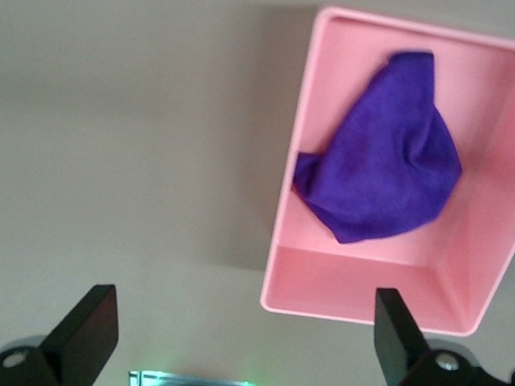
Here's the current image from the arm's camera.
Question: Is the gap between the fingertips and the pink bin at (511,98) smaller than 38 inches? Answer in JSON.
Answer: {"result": true}

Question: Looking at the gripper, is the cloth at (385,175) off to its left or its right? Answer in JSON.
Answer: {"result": "right"}

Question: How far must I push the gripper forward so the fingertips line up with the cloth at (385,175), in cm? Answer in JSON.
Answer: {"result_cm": 32.8}

